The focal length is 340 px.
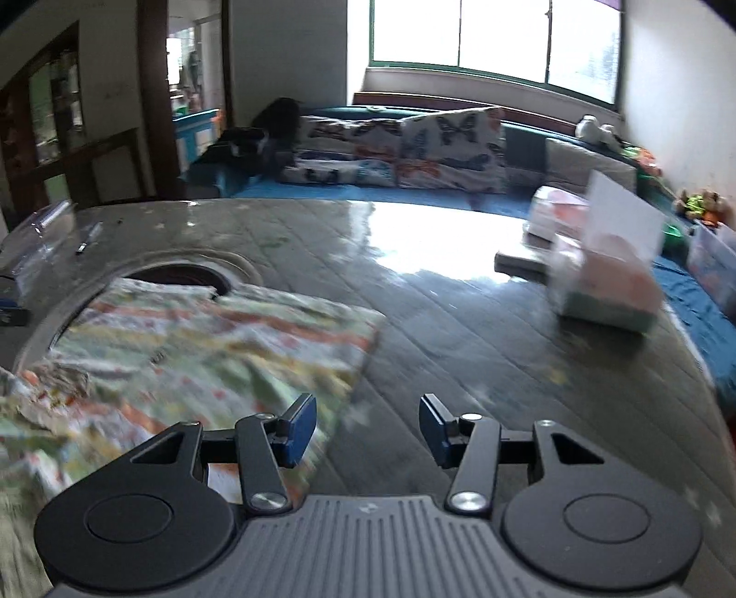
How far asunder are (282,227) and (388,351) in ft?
0.893

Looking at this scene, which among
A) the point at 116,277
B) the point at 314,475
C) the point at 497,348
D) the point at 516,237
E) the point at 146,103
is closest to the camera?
the point at 314,475

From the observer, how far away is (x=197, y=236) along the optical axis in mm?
444

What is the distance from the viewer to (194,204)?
549mm

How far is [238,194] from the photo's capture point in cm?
149.5

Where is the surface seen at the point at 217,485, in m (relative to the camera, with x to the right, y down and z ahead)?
(-0.087, 0.097, 0.168)

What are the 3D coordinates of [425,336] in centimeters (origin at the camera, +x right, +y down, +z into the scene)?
(4.9, 1.5, 28.6)

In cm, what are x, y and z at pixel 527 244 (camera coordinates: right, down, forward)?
(22.1, -10.3, 42.9)

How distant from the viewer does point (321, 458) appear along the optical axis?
0.646 feet

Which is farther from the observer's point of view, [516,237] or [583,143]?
[583,143]

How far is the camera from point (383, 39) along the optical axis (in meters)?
2.009

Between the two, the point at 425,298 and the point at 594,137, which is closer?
the point at 425,298

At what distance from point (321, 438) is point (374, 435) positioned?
0.112ft

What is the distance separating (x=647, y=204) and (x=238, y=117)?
234.3 centimetres

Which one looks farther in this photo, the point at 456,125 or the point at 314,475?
the point at 456,125

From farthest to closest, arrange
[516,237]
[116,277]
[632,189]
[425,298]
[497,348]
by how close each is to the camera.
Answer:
[632,189]
[516,237]
[116,277]
[425,298]
[497,348]

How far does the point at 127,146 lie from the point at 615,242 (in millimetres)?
3070

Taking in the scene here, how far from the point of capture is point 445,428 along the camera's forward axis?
0.312 feet

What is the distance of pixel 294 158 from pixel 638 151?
2.182 meters

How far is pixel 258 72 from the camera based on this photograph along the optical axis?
1.679 metres

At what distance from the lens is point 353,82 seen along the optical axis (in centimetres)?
182.3

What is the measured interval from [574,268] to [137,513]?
1.129 feet

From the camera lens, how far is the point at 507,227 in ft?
1.544
